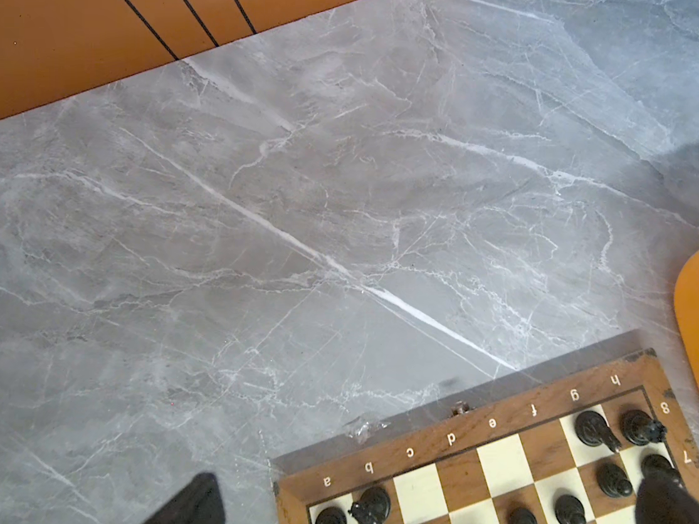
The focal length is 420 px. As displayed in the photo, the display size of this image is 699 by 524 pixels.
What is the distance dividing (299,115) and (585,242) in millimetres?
234

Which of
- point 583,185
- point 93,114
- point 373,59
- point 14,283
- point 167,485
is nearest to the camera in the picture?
point 583,185

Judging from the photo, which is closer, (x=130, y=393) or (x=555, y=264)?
(x=555, y=264)

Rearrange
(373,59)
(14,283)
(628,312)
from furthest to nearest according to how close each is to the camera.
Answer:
1. (14,283)
2. (373,59)
3. (628,312)

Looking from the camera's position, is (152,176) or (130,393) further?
(152,176)

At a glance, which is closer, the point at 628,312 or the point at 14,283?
the point at 628,312

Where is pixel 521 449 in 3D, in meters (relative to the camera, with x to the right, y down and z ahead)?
(0.100, 0.101, 0.230)

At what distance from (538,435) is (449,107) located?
0.225 m

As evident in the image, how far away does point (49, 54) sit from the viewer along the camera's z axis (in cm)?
39.0

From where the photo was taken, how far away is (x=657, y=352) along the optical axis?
0.234 metres

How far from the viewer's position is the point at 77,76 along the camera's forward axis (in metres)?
0.414

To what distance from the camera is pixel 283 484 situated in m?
0.264

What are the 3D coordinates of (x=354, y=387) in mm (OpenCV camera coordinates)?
(6, 76, 281)

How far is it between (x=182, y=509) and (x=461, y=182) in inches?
10.10

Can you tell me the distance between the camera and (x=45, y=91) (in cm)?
42.2

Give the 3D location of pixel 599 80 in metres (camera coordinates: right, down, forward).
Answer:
(0.190, -0.130, 0.289)

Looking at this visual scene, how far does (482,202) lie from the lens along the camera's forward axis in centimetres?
28.9

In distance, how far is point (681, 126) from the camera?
264 mm

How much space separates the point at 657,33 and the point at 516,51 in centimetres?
11.0

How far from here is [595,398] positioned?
0.226m

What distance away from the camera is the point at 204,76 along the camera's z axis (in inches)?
14.90

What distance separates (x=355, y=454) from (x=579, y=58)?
31.0 centimetres

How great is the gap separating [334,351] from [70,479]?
0.607 ft
